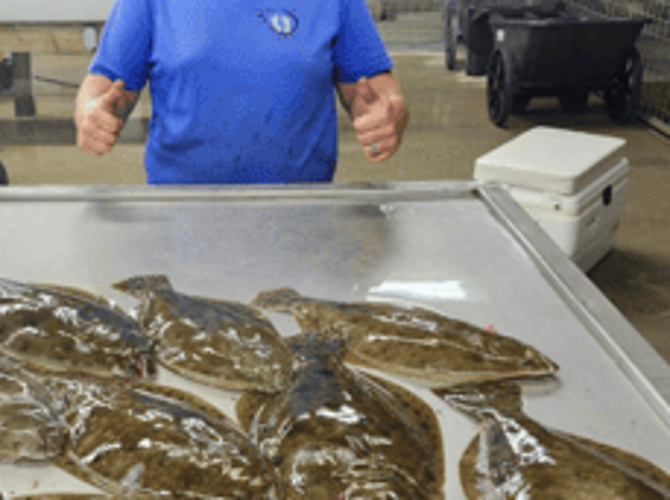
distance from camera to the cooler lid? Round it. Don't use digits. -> Two hundred forty-six centimetres.
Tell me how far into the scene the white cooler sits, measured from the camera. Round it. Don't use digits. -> Two hundred thirty-nine centimetres.
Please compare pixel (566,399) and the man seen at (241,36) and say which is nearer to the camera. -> Pixel (566,399).
